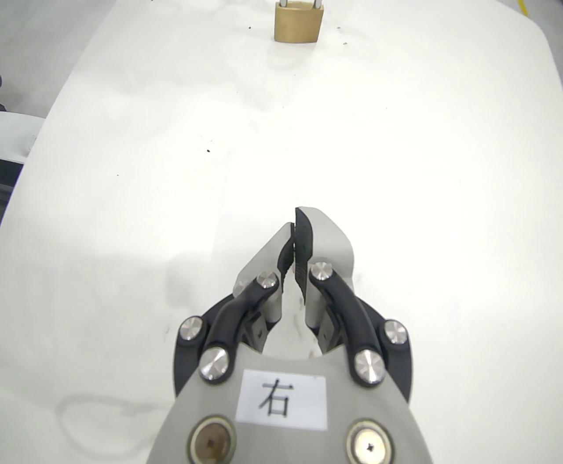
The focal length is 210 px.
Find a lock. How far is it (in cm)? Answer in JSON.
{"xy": [300, 23], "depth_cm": 19.0}
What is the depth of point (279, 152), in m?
0.176
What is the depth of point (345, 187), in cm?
17.4
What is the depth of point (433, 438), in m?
0.138
